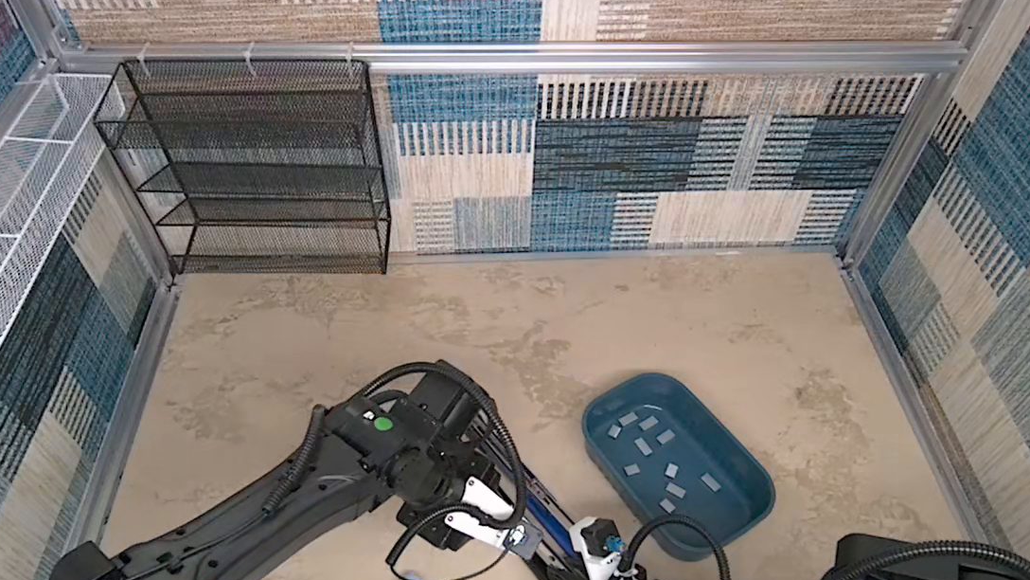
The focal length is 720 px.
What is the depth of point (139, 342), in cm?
119.0
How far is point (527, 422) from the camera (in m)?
1.031
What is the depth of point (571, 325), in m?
1.156
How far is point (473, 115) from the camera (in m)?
1.073
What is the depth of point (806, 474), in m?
0.974
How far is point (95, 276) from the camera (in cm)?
106.5
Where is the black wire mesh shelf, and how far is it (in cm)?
(242, 166), 112.3 cm
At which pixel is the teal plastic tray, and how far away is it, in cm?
(669, 452), 99.3 cm
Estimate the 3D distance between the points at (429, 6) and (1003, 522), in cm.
99.9
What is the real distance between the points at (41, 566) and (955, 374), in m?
1.264
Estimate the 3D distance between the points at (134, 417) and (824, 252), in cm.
116.2
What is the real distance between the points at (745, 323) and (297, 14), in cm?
79.7
